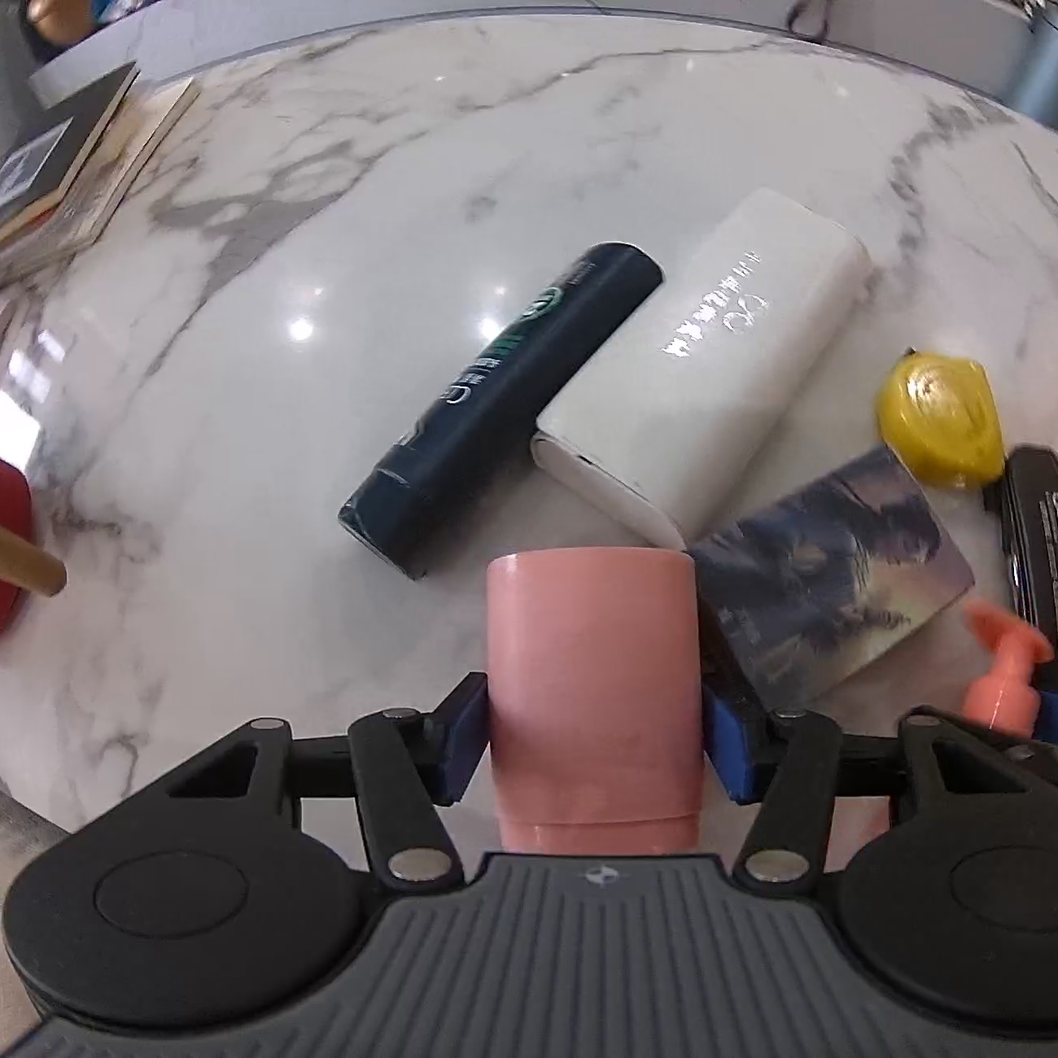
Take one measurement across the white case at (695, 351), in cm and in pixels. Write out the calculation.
Physical size ≈ 6.0 cm
Opposite edges: (637, 310), (783, 413)
Size in the image = √((783 − 637)² + (413 − 310)²) = 179 px
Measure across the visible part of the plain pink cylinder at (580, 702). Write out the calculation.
Physical size ≈ 4.6 cm
Opposite edges: (490, 706), (701, 698)
Size in the image = √((701 − 490)² + (706 − 698)²) = 211 px
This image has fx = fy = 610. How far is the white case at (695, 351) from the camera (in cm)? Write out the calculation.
Depth = focal length × physical size ÷ size in the image = 610 × 6.0 ÷ 179 = 20.4 cm
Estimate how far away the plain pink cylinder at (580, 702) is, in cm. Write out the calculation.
Depth = focal length × physical size ÷ size in the image = 610 × 4.6 ÷ 211 = 13.3 cm
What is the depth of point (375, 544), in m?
0.167
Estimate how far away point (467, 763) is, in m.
0.113
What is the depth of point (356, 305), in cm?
23.1
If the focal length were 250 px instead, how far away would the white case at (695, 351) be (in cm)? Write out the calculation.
Depth = focal length × physical size ÷ size in the image = 250 × 6.0 ÷ 179 = 8.4 cm
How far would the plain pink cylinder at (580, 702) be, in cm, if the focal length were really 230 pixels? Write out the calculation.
Depth = focal length × physical size ÷ size in the image = 230 × 4.6 ÷ 211 = 5.0 cm
